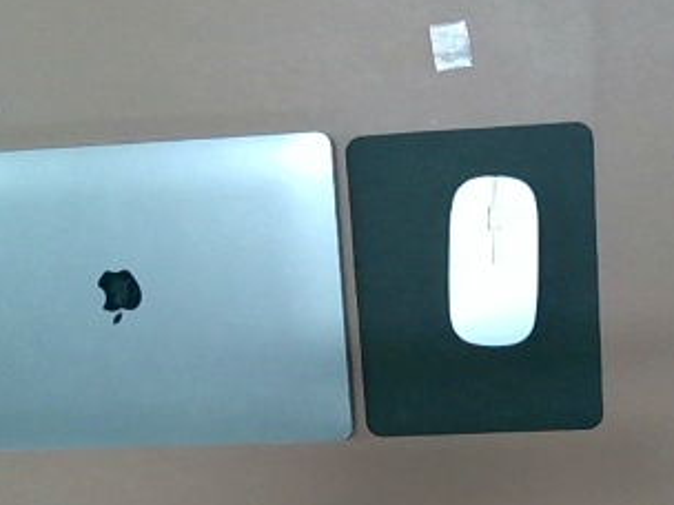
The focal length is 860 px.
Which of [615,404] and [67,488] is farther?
[67,488]

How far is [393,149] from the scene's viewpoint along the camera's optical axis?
1.867 ft

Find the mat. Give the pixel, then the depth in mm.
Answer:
[400,317], 581 mm

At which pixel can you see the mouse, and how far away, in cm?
(491, 258), 56.5 cm

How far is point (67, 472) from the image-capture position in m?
0.641

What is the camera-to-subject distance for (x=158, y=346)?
1.990ft

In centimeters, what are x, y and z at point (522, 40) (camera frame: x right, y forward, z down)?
(12.0, 54.7, -13.6)

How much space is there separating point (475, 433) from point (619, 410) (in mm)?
99

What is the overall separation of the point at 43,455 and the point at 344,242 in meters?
0.273

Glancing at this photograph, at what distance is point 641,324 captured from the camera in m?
0.554

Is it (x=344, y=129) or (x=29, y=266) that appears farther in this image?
(x=29, y=266)

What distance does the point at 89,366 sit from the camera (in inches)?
24.33

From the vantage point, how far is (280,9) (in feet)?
1.881

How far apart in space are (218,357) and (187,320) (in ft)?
0.109

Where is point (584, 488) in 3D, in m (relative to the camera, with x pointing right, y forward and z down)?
(0.171, 0.574, 0.163)

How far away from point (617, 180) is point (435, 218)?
0.121 metres

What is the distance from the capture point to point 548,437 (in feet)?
1.883

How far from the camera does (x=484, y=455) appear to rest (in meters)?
0.584

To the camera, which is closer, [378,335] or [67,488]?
[378,335]
